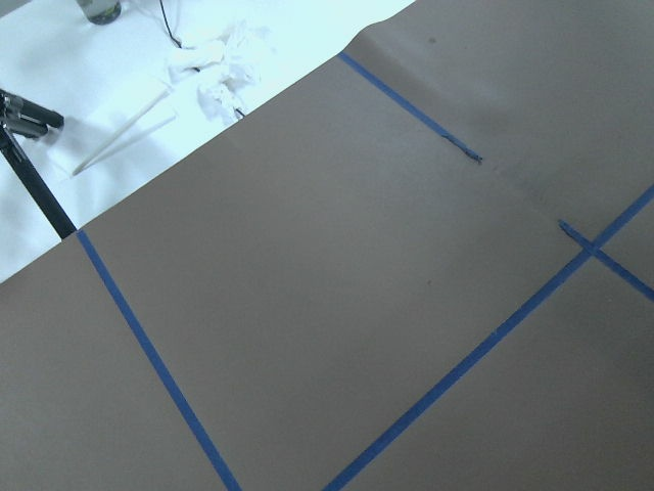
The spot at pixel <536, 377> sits four hundred twenty-three millimetres from the camera.
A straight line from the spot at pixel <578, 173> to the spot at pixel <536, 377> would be two hundred thirty-one millimetres long.
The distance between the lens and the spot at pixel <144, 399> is four hundred sixty-one millimetres.
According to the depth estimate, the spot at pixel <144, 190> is five hundred seventy-seven millimetres from the camera.
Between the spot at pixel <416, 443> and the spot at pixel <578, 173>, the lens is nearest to the spot at pixel <416, 443>.
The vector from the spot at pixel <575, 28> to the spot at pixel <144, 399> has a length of six hundred seventy-four millimetres.
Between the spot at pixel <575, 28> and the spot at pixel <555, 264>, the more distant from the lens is the spot at pixel <575, 28>.
